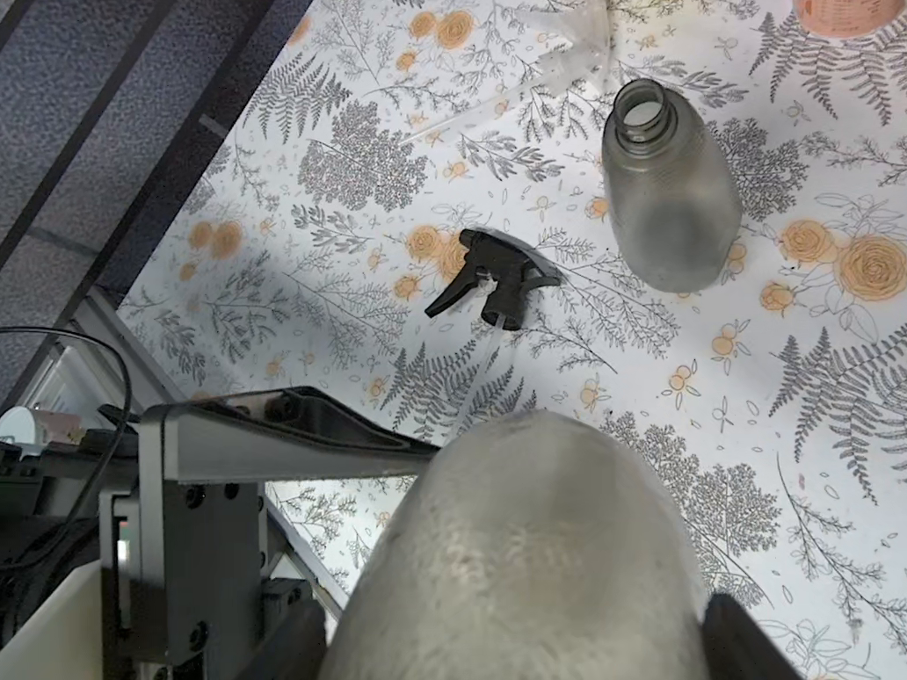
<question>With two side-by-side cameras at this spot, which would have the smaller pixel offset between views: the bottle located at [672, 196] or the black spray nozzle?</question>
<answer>The black spray nozzle.</answer>
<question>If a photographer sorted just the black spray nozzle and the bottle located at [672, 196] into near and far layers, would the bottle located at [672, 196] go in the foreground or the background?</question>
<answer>The foreground.</answer>
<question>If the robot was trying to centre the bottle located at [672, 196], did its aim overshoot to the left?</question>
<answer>Yes.</answer>
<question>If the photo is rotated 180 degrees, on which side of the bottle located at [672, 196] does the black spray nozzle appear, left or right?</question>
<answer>Right.</answer>
